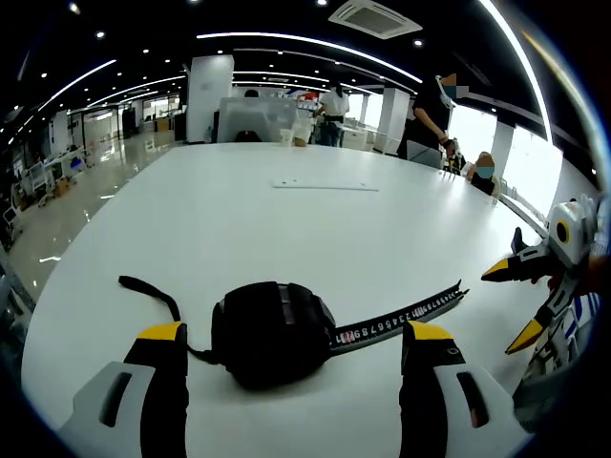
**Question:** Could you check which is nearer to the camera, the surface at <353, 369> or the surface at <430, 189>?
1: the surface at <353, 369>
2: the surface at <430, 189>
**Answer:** 1

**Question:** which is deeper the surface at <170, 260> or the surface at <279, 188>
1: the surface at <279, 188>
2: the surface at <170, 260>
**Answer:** 1

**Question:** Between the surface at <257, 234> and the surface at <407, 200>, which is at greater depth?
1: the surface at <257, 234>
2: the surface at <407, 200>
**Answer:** 2

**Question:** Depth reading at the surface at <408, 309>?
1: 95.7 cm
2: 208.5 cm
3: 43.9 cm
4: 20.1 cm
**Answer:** 4

